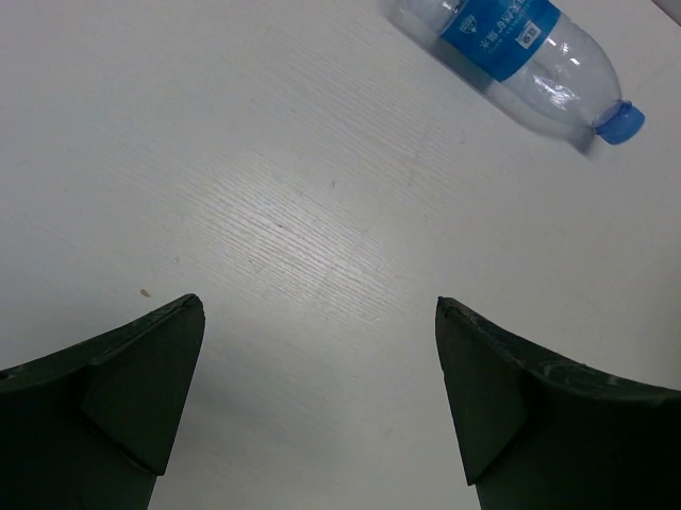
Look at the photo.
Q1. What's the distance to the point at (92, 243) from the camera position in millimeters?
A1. In camera coordinates, the point at (92, 243) has a depth of 270 millimeters.

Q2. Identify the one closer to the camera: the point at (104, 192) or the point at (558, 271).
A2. Of the point at (558, 271) and the point at (104, 192), the one nearer the lens is the point at (104, 192).

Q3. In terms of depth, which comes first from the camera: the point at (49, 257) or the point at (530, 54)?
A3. Of the point at (49, 257) and the point at (530, 54), the lower depth value goes to the point at (49, 257).

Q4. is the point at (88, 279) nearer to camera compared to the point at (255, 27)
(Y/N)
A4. Y.

